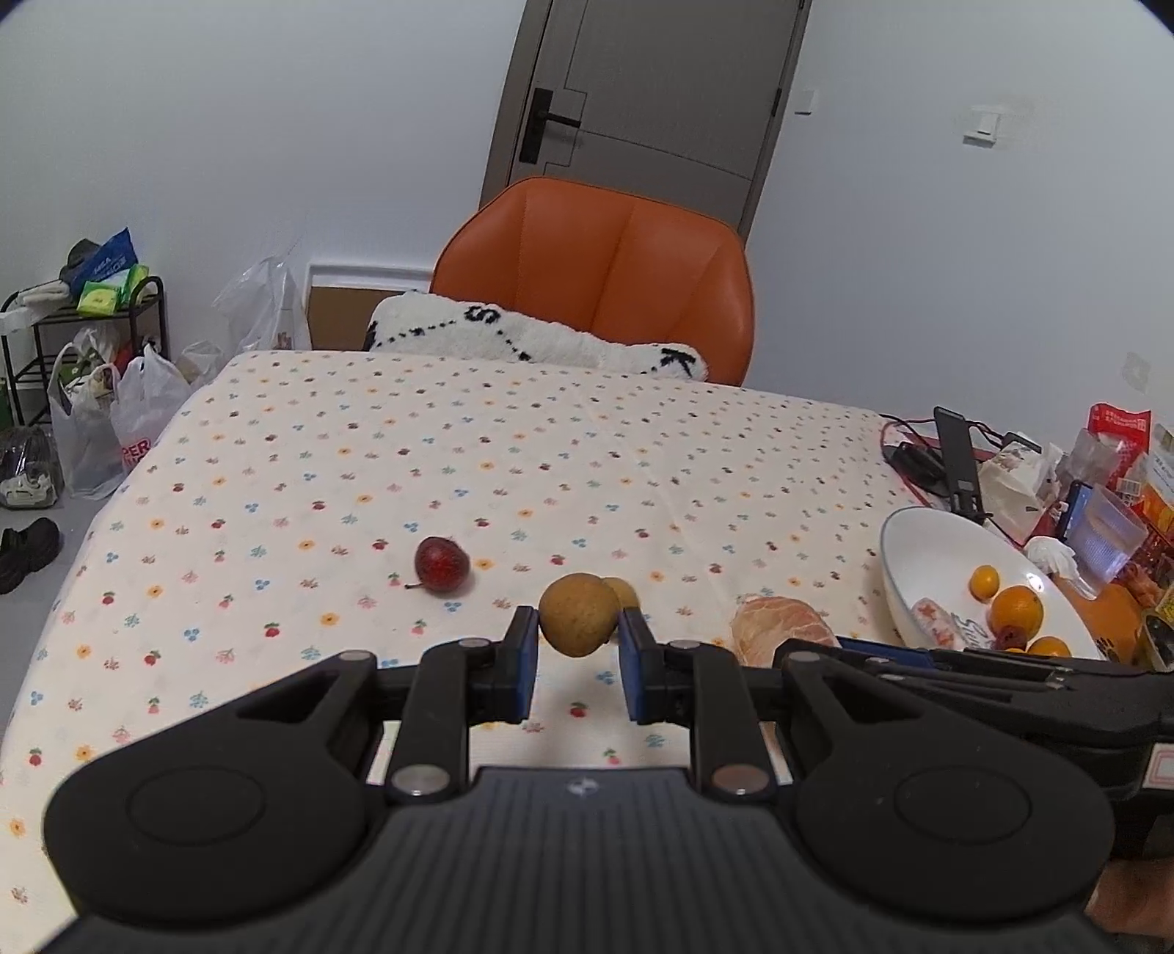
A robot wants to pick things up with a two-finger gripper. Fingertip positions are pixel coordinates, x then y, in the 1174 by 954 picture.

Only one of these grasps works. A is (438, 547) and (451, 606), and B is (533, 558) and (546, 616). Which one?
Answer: A

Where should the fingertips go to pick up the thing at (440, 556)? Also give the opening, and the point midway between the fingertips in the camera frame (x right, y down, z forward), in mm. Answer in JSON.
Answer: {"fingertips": [[385, 542], [503, 607]], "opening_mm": 66, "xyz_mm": [-64, 37, 240]}

